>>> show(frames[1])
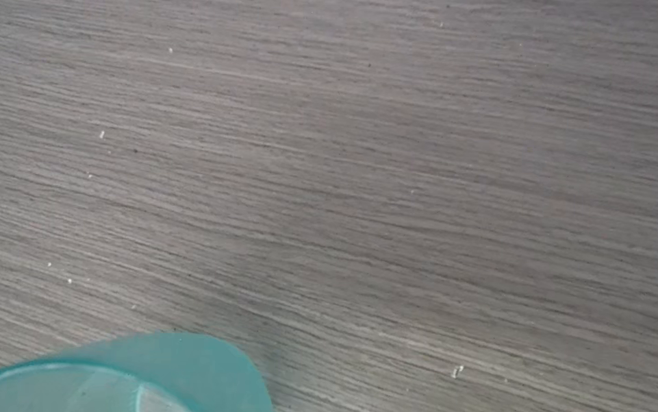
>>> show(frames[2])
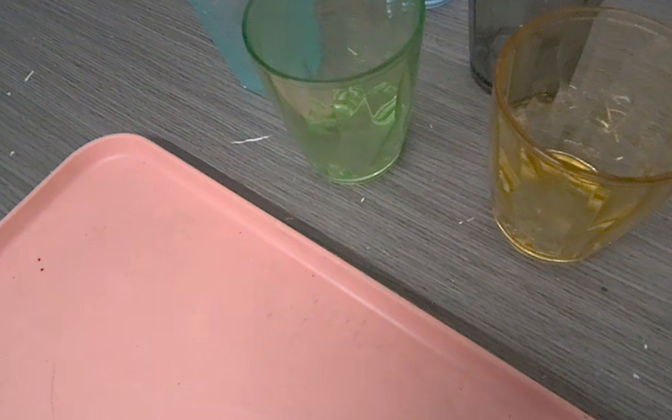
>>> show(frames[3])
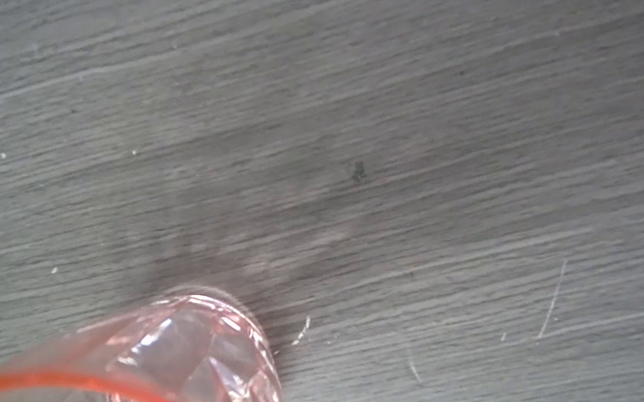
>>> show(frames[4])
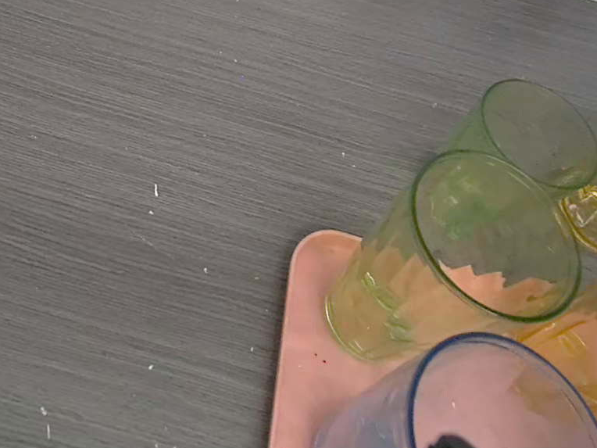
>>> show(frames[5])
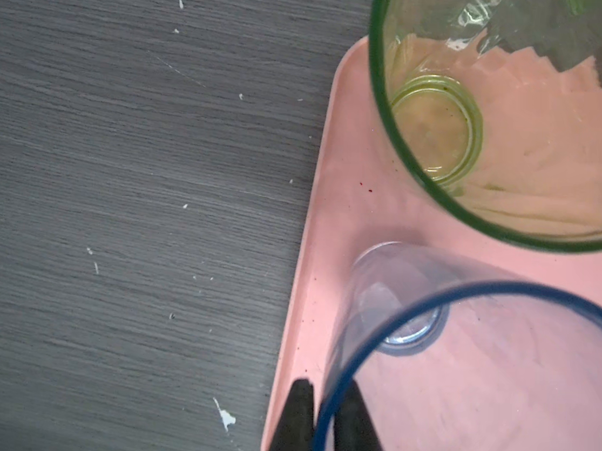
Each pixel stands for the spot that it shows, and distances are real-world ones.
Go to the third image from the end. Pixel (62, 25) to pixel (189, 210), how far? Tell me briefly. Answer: My estimate is 8.3cm.
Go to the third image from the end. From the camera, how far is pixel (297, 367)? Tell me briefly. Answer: Roughly 15.5cm.
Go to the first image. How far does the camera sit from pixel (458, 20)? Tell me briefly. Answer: Its depth is about 23.1cm.
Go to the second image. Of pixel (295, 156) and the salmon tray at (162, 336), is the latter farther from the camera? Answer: No
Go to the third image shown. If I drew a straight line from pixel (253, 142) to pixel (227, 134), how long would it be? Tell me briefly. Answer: ~1.0cm
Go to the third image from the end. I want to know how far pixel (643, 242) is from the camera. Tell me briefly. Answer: Approximately 15.2cm.
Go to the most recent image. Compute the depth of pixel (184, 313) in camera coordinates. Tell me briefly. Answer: I'd estimate 23.9cm.
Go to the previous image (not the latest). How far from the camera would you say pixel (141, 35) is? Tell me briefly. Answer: Its depth is about 44.4cm.
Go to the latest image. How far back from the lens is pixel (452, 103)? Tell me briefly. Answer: Somewhere near 20.3cm.
